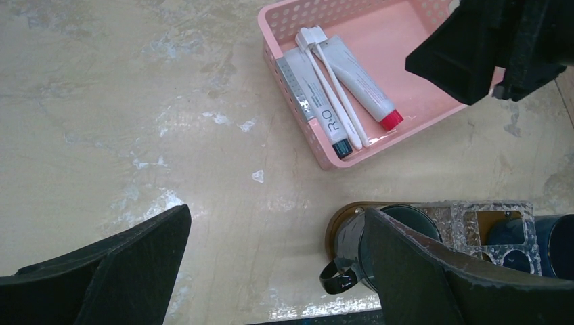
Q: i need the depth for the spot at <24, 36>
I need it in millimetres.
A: 365
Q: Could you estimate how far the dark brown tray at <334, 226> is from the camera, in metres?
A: 0.359
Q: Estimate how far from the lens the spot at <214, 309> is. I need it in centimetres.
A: 34.5
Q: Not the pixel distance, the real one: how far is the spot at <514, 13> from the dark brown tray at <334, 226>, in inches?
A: 10.4
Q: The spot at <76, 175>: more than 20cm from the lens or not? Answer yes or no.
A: yes
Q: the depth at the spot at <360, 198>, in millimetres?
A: 402
